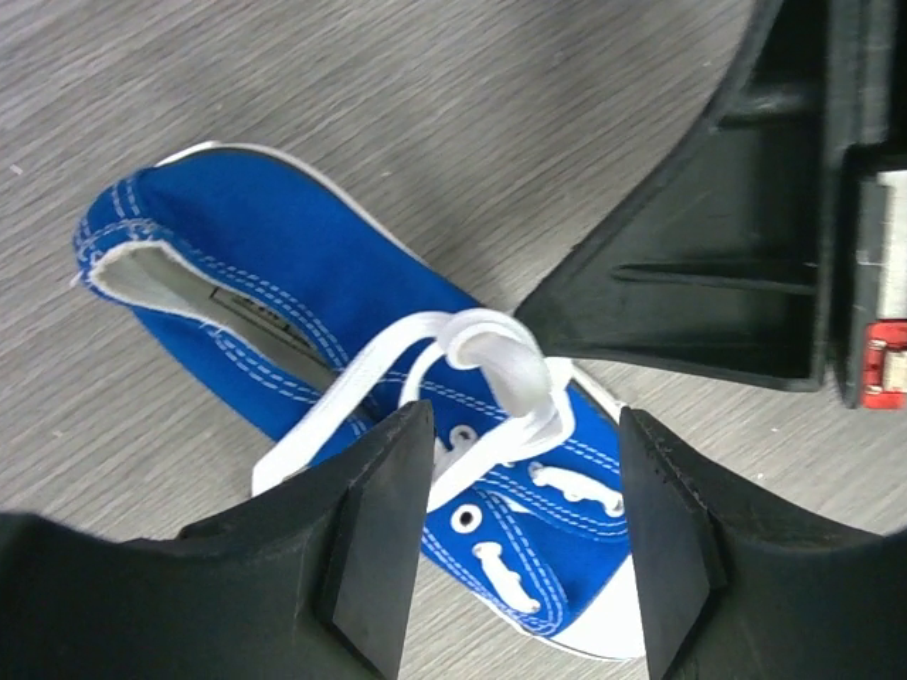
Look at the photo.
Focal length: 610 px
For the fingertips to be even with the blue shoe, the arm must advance 1.5 inches.
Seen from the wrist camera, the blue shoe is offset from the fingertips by 2.6 inches to the left.
